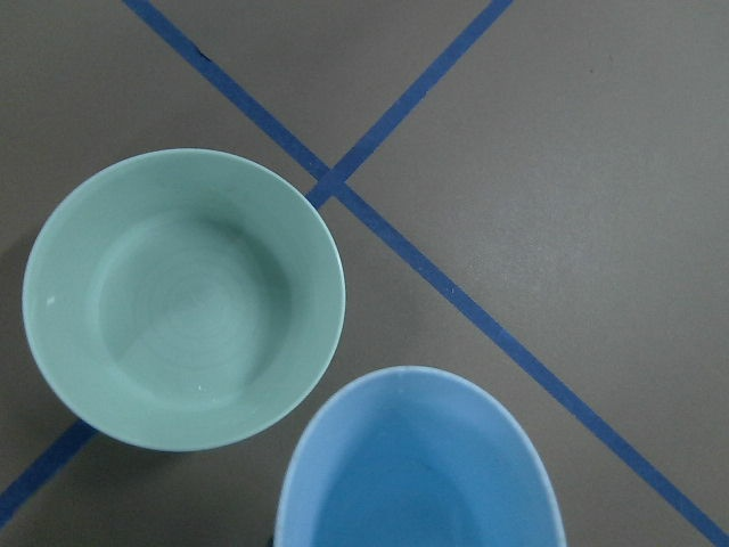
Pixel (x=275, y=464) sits 237 mm from the camera.
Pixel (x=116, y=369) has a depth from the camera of 223 mm.
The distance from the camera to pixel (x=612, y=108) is 340 mm.
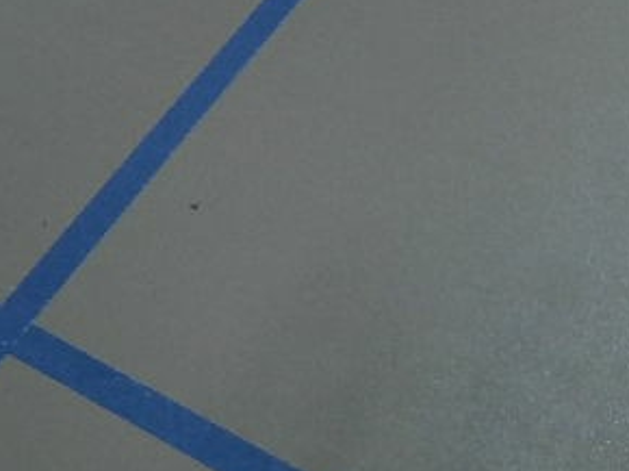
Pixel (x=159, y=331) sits 247 mm from the camera.
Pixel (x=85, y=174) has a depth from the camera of 274 mm.
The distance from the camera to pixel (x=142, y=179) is 275 mm.
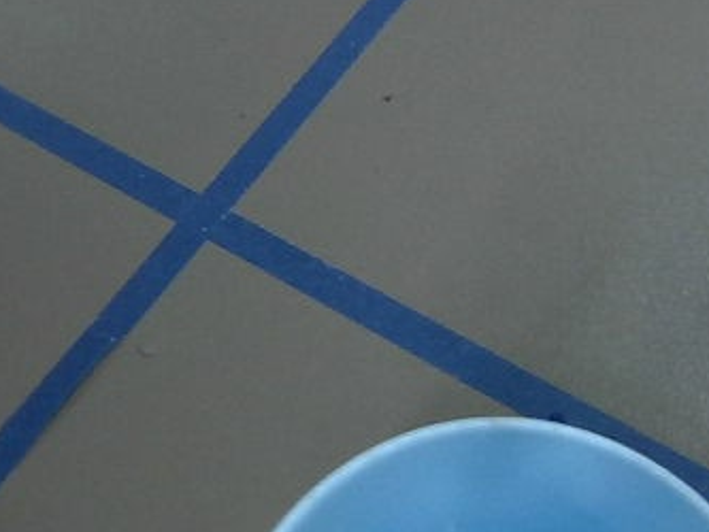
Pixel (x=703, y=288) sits 236 mm from the camera.
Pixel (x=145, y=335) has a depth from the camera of 245 mm.
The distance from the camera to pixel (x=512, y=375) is 231 mm.
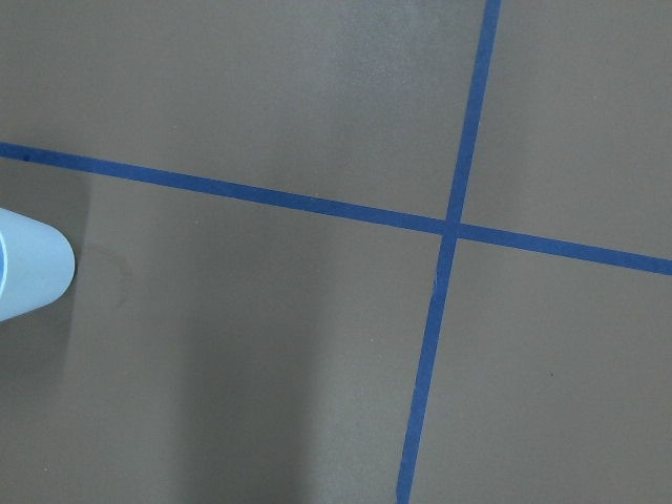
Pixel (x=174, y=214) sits 331 mm from the camera.
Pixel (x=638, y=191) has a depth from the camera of 323 mm.
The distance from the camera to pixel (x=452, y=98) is 326 mm.
